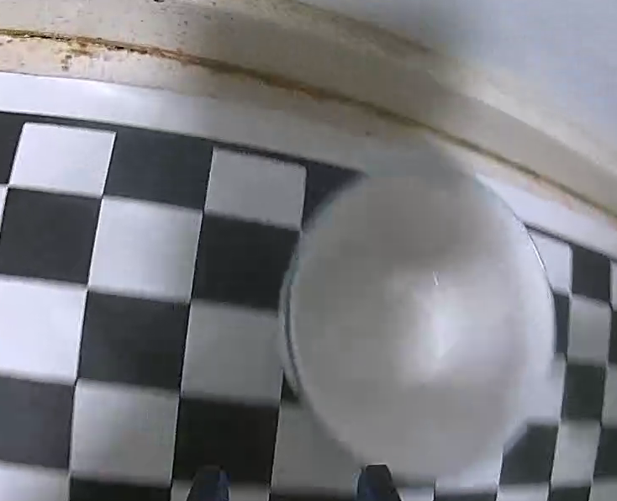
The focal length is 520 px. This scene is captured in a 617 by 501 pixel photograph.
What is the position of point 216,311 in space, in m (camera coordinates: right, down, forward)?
(-0.037, 0.024, 0.204)

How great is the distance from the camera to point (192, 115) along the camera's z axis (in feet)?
0.70

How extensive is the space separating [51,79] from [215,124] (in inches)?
3.03

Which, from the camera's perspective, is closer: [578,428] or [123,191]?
[123,191]

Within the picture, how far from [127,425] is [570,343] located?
24.3cm

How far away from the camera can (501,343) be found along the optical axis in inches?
8.10

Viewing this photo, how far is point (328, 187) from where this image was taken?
230 mm

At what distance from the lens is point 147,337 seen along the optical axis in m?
0.19

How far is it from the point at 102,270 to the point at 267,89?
0.11m

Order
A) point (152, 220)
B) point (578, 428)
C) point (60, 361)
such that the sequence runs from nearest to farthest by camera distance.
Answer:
point (60, 361)
point (152, 220)
point (578, 428)

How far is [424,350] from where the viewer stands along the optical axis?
0.22 meters

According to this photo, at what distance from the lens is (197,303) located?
0.661 feet

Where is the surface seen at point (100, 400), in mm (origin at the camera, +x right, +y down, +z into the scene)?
(-82, 56, 181)

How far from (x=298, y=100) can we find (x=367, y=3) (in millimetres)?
56

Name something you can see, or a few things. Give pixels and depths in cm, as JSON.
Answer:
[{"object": "stained ledge", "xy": [118, 1], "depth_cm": 19.7}]

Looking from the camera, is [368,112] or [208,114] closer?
[208,114]

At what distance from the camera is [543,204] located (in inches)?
10.91

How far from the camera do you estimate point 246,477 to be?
19.5 cm
